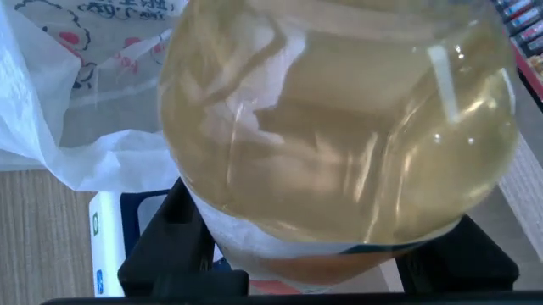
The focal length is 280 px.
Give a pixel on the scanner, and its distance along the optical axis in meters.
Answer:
(111, 237), 0.209 meters

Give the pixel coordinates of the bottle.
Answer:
(340, 127)

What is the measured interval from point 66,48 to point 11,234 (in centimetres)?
18.5

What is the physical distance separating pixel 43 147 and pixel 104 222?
0.239 ft

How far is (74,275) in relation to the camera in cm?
22.6

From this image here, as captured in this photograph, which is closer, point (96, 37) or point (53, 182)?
point (53, 182)

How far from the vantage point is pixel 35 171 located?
0.239 meters

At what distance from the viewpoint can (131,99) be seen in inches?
12.37

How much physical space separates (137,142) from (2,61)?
0.092 metres

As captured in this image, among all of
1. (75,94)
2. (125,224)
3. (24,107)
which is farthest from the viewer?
(75,94)

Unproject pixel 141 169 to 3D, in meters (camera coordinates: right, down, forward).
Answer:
(-0.101, 0.015, 0.213)

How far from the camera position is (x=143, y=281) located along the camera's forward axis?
64 millimetres

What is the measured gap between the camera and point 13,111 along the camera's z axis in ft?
0.561

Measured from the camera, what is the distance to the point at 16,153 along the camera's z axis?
8.57 inches

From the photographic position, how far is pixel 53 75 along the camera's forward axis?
26.0 cm

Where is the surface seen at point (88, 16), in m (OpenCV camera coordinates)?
(-0.215, -0.158, 0.321)

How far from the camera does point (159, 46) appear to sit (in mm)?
349

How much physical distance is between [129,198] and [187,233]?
0.573ft

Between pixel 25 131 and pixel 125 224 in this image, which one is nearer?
pixel 25 131
